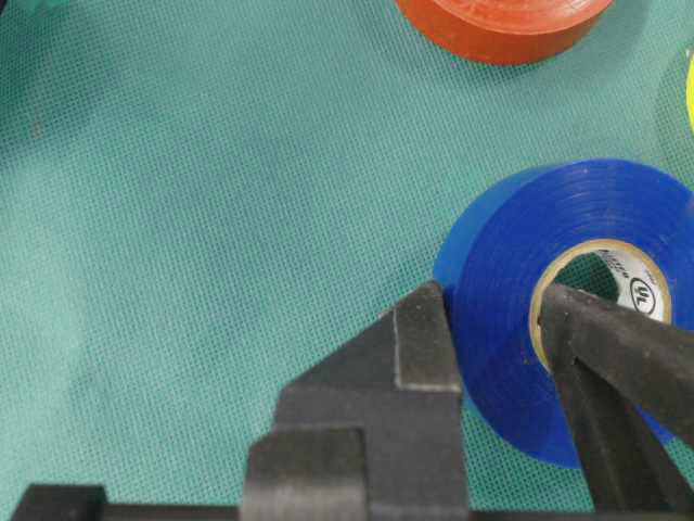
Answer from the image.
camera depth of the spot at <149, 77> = 20.8cm
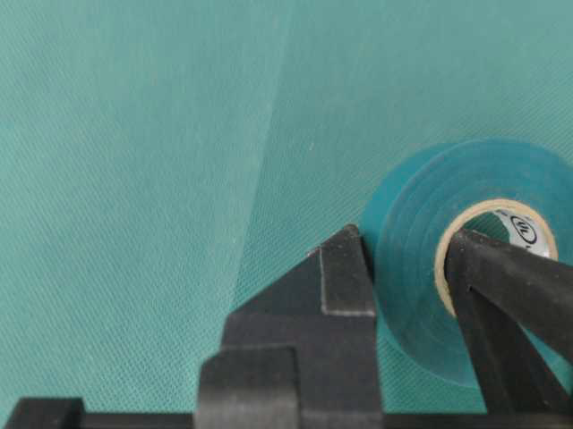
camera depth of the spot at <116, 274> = 19.2cm
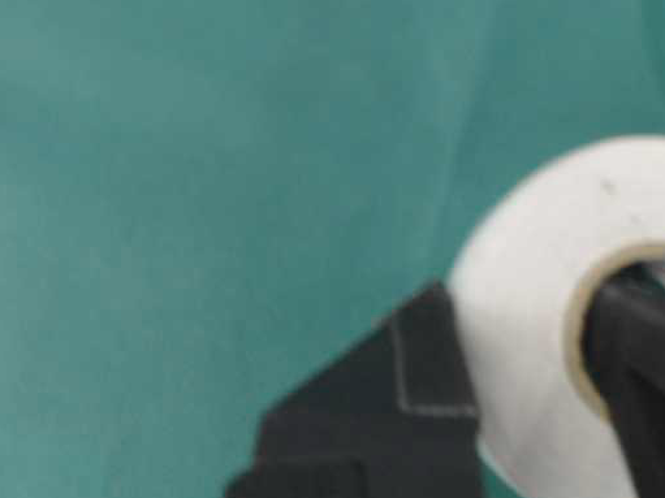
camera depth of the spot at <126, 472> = 17.4cm
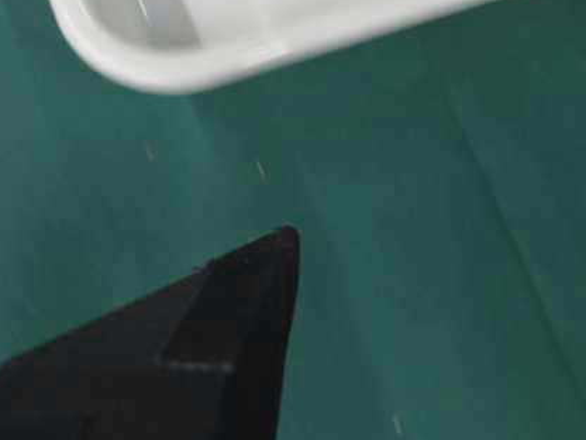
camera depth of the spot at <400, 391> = 25.7cm
